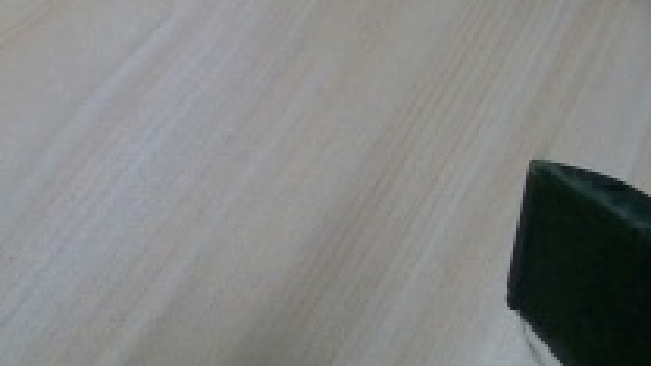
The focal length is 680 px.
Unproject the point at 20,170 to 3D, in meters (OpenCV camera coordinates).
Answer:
(-0.073, -0.003, 0.152)

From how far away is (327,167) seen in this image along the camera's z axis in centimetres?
17.3

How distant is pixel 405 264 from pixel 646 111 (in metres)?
0.09

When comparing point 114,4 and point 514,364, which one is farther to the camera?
point 114,4

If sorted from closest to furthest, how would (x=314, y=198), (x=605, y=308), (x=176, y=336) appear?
(x=605, y=308), (x=176, y=336), (x=314, y=198)

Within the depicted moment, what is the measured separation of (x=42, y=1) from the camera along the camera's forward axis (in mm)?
177

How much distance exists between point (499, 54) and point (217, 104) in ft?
0.27

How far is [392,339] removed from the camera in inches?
6.11

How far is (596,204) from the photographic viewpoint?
0.09 metres

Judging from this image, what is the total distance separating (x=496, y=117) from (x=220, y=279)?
0.09 metres

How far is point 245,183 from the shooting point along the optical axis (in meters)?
0.17

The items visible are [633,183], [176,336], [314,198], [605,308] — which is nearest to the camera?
[605,308]

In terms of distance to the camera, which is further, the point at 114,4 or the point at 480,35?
the point at 480,35

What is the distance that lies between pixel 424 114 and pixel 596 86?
5.2 cm

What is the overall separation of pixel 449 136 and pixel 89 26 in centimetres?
10.0

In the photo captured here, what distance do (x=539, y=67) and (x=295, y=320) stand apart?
10.5 centimetres

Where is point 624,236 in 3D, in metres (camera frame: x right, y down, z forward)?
(0.033, 0.006, 0.084)

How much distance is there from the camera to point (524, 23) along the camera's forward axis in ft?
0.70

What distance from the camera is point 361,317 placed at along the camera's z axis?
0.512ft

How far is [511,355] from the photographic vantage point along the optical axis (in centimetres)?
16.1

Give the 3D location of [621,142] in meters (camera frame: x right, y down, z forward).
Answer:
(0.076, -0.011, 0.197)

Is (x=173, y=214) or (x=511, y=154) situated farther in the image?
(x=511, y=154)

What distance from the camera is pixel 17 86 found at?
162mm
